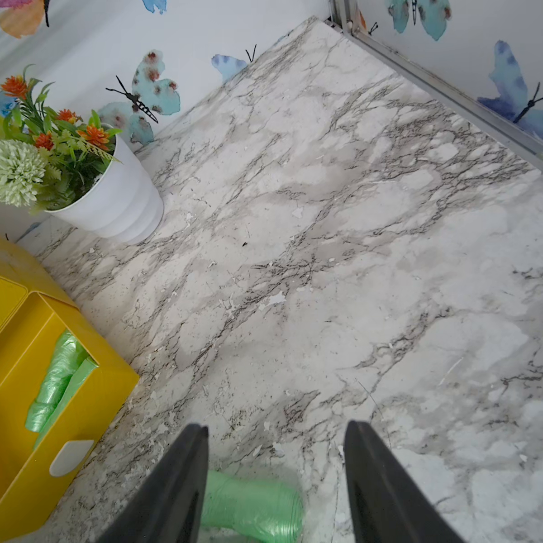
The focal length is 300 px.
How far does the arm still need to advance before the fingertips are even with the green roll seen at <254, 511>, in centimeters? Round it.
7 cm
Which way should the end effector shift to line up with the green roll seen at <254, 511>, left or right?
left
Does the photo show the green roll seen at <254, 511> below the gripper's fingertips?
yes
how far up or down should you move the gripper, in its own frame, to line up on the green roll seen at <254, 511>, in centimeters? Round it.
18 cm down
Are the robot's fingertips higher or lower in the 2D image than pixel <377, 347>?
lower
